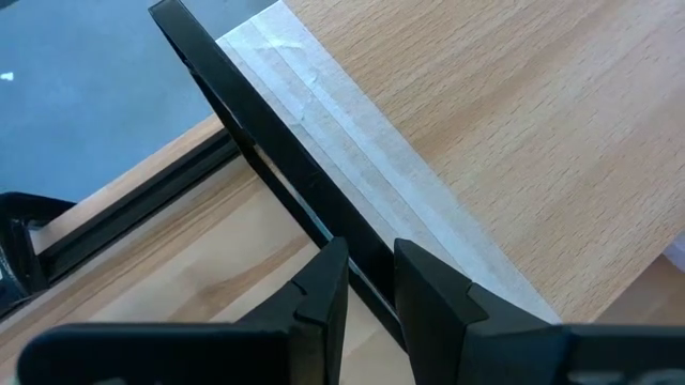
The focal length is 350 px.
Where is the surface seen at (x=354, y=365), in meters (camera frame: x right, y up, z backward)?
(0.007, -0.126, -0.255)

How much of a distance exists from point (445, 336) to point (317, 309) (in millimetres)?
25

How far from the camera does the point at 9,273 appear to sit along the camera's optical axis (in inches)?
8.64

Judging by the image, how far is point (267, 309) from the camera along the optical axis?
0.063m

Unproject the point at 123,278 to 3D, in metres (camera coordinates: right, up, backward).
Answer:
(-0.171, -0.064, -0.266)

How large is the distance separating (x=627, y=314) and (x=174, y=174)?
0.364 metres

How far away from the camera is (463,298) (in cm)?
6.7

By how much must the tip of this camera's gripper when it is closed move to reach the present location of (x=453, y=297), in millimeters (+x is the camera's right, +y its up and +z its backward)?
(11, -1, 42)

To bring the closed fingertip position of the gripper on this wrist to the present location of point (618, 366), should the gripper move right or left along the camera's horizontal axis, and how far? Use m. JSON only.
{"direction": "right", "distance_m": 0.020}

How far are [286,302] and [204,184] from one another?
9.35 inches

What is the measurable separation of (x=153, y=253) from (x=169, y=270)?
1.8 centimetres

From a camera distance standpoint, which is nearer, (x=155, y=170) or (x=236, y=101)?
(x=236, y=101)

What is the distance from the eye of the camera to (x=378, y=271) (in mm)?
107

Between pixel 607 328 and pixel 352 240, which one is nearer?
pixel 607 328

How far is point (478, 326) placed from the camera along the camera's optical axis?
5.7cm

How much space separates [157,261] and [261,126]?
0.209 m

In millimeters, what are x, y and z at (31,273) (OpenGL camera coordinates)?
(-209, -52, -228)

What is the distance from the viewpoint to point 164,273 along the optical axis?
0.884 feet

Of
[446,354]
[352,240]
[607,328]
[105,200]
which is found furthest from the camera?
[105,200]

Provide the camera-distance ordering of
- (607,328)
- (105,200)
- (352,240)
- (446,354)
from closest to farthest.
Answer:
1. (607,328)
2. (446,354)
3. (352,240)
4. (105,200)

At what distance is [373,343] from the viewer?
0.257 meters

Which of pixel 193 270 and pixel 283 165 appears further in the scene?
pixel 193 270

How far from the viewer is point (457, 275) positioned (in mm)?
78

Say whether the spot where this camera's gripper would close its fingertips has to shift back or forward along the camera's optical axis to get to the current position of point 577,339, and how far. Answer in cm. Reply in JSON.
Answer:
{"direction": "back", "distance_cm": 7.4}

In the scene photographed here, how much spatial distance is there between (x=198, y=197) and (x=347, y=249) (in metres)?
0.218

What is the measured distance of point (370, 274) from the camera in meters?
0.107

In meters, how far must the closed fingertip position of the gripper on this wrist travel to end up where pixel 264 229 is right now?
0.183
